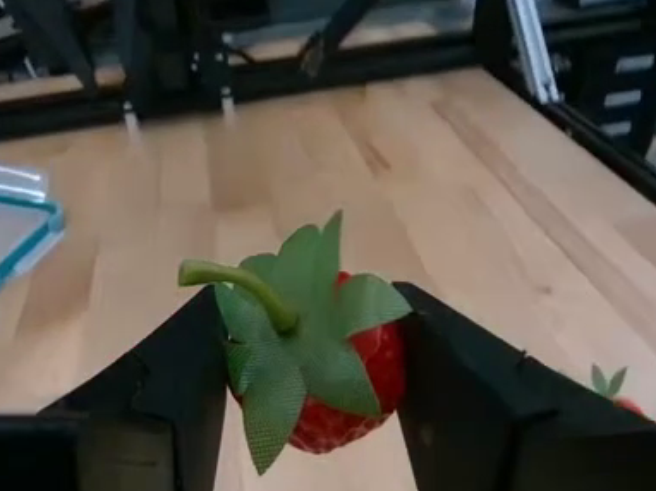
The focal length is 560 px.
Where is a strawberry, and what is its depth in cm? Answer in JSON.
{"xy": [327, 363], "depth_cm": 8.4}
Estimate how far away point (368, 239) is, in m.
0.415
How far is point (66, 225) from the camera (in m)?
0.469
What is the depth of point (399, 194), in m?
0.458
